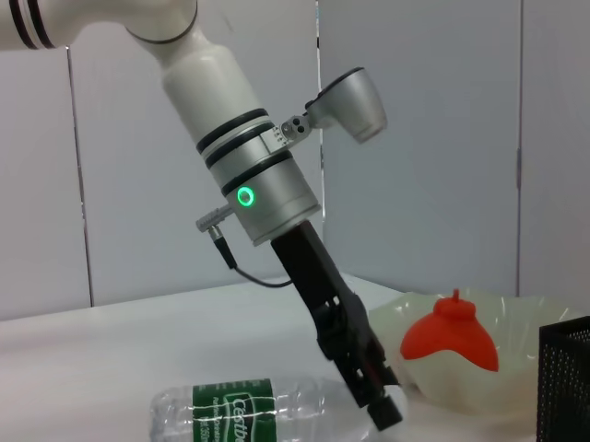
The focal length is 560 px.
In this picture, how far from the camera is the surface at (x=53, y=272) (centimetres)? 81.7 cm.
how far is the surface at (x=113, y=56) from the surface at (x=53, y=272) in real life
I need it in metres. 0.325 m.
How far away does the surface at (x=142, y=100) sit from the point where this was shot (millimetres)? 846 mm.
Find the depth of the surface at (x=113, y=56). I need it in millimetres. 819 mm.
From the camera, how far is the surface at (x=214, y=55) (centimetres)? 38.4 cm.
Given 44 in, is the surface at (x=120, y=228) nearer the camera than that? Yes.
